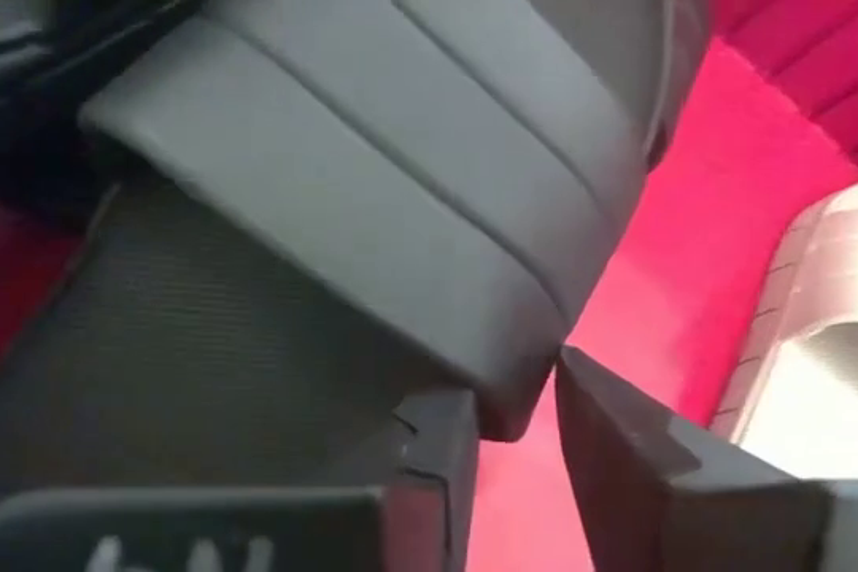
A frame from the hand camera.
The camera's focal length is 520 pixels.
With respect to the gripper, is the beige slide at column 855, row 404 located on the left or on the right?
right
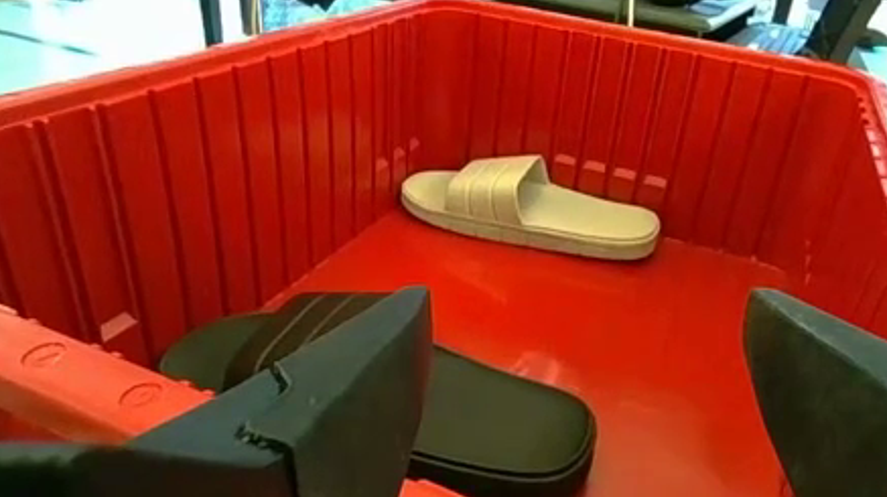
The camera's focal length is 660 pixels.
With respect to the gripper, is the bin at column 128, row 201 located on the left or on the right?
left
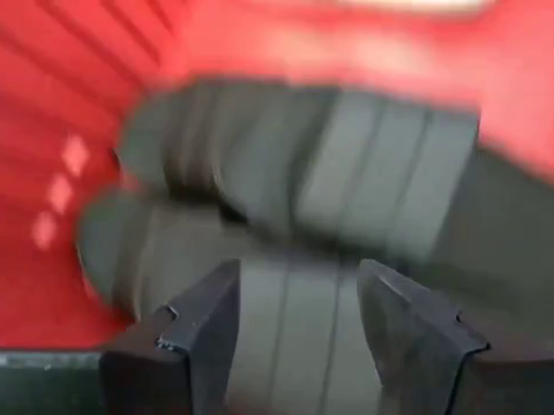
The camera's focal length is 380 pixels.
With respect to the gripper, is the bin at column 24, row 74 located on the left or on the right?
left
